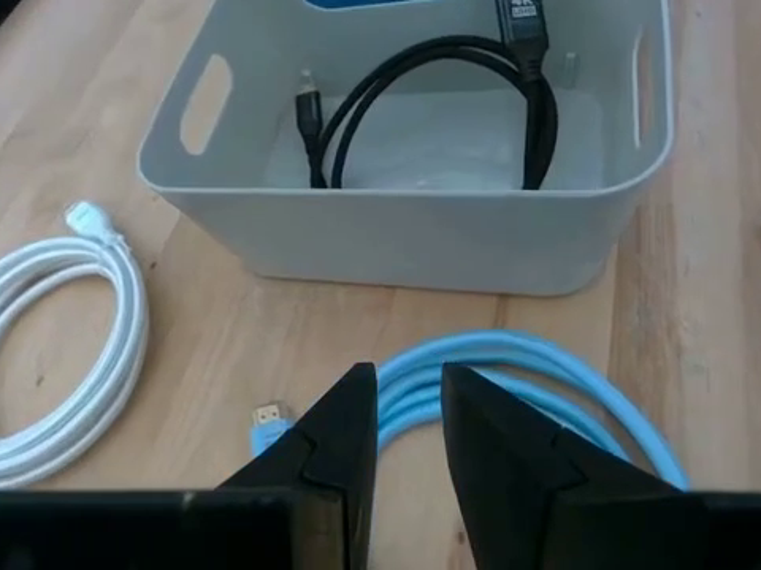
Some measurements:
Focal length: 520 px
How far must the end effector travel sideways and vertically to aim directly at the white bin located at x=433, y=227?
1.7 centimeters right / 1.4 centimeters up.
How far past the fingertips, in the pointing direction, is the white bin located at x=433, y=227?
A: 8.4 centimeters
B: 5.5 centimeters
A
